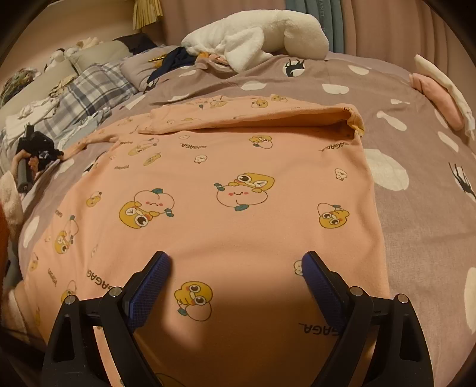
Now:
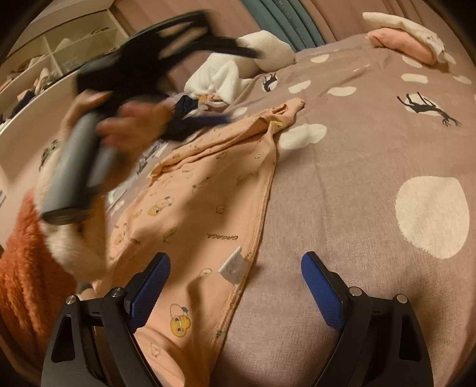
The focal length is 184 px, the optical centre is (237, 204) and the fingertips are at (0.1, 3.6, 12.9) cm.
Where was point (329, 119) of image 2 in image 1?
[401, 157]
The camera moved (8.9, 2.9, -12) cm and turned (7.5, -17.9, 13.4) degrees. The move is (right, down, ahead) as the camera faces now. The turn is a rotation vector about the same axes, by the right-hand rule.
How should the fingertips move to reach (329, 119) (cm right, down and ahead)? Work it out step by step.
Same point in image 1: (401, 157)
Lens distortion: too large to triangulate
Estimated depth: about 21.2 cm
Right of the camera: about 12.8 cm
Down from the camera: about -11.8 cm
From the fingertips = (right, down, depth) - fingertips = (12.8, -11.8, 21.2) - (0.1, 3.6, 12.9) = (12.7, -15.4, 8.3) cm
Between the fingers? no
